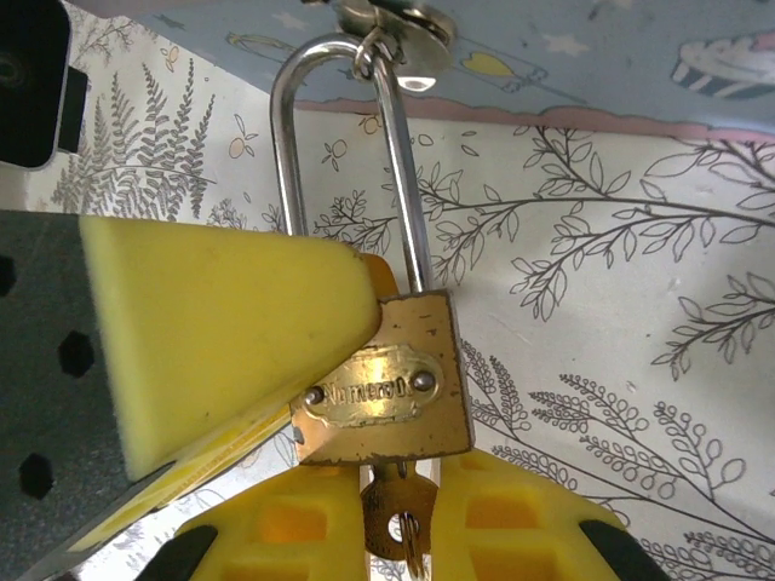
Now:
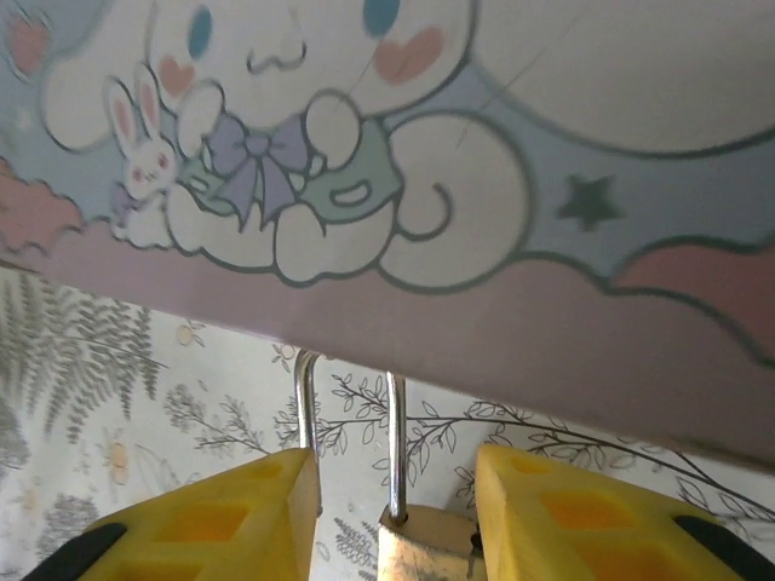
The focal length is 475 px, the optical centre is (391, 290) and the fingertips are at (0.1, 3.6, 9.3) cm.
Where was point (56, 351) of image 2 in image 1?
[116, 181]
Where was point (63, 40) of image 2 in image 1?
out of view
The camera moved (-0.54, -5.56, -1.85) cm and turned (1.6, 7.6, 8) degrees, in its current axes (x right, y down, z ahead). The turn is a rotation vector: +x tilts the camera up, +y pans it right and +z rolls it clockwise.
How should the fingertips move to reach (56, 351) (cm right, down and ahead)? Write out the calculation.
Same point in image 1: (116, 181)
Lens distortion: small
Corrected for the turn = (116, 181) rotated by (-1.6, -7.6, -8) degrees = (13, 233)
Shift in y = 233 - 351 = -118 px
Pixels from centre = 233 - 290 = -57 px
Depth = (focal length * move down - pixels from centre * move ahead) / shift = (475 * (-5.56) - (-57) * (-1.85)) / (-118) = (-2641 - 105.45) / (-118) = -2746.45 / (-118) = 23.3 cm
Right of the camera ~ -16.7 cm
Down from the camera ~ 3.1 cm
From the fingertips = (right, down, depth) - fingertips = (-16.7, 3.1, 23.3) - (0.1, 3.6, 9.3) = (-16.8, -0.5, 14.0) cm
Is that point where the fingertips would close? no
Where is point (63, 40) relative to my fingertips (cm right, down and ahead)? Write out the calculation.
Same point in image 1: out of view, so can't triangulate
Depth by eye ~ 9.5 cm
Right of the camera ~ -6.7 cm
Down from the camera ~ -5.1 cm
From the fingertips = (right, down, depth) - fingertips = (-6.7, -5.1, 9.5) - (0.1, 3.6, 9.3) = (-6.8, -8.7, 0.2) cm
Is that point where the fingertips would close? no
